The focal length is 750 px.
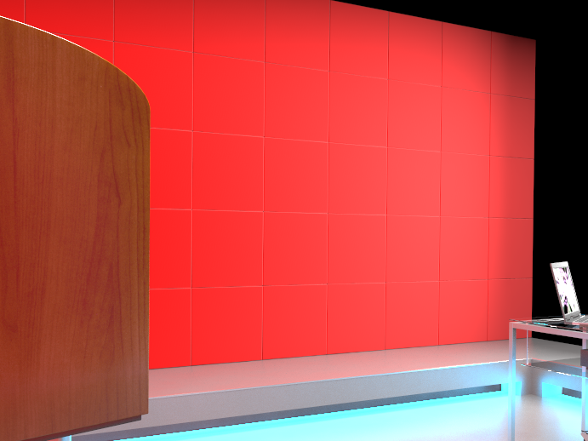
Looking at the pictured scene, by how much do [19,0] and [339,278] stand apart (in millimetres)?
2674

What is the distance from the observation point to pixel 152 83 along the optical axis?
4.76 metres

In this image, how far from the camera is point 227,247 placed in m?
4.97

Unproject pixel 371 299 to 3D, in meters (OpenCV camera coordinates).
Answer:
(0.57, 0.58, 5.48)

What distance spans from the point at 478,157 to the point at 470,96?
0.49 meters

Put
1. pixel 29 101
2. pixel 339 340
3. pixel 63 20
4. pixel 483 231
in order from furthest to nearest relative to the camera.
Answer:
1. pixel 483 231
2. pixel 339 340
3. pixel 63 20
4. pixel 29 101

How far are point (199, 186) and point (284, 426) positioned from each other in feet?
5.29

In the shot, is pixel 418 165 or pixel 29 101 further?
pixel 418 165

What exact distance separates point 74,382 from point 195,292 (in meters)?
4.12

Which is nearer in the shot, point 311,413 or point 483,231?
point 311,413

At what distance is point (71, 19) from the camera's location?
179 inches

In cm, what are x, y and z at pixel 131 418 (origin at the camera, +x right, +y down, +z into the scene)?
(-18, 22, 83)

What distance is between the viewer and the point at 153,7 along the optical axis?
15.6ft

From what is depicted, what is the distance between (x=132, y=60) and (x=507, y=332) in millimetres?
3613

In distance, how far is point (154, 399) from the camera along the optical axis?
3.91 meters

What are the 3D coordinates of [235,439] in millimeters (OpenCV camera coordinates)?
(-313, 1169, 4012)

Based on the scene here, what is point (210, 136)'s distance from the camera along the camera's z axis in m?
4.93

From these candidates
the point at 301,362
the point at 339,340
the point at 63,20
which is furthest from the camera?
the point at 339,340

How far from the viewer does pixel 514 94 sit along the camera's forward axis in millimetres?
6156

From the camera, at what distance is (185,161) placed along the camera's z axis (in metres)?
4.85

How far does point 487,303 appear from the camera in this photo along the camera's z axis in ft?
19.7

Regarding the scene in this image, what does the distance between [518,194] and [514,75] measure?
0.98 meters
